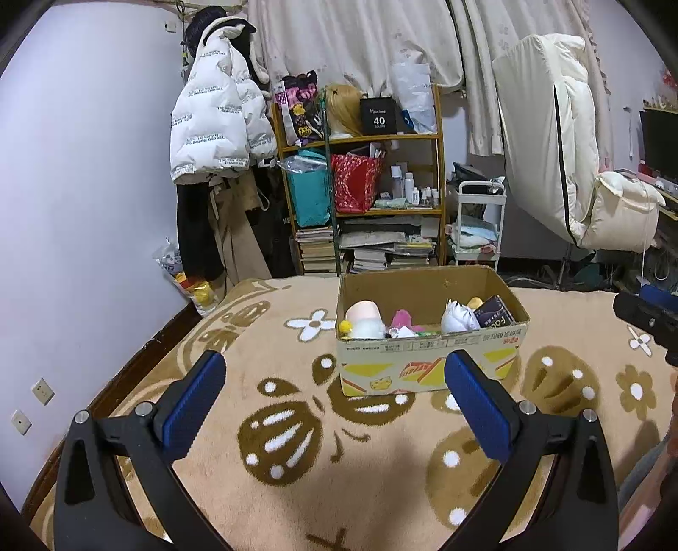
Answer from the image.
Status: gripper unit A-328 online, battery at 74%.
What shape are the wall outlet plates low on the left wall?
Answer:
Roughly square
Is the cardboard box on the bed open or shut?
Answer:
The cardboard box is open at the top.
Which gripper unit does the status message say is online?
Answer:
The gripper unit online is A-328.
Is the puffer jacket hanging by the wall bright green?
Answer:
No, the puffer jacket is white.
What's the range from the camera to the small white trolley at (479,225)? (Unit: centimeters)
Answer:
around 98.2 centimeters
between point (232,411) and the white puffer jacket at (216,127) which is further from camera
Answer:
the white puffer jacket at (216,127)
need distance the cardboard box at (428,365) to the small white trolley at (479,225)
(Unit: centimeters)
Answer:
around 91.9 centimeters
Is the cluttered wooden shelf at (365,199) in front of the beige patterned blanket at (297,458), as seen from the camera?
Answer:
no
